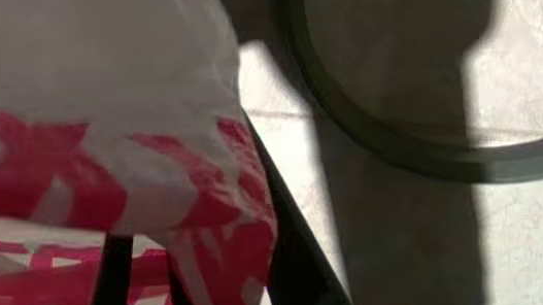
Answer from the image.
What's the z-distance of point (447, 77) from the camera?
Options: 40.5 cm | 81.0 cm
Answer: 40.5 cm
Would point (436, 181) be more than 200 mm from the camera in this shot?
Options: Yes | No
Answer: Yes
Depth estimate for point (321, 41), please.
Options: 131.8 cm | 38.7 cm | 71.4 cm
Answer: 38.7 cm
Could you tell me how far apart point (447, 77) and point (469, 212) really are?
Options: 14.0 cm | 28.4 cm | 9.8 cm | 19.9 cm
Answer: 9.8 cm
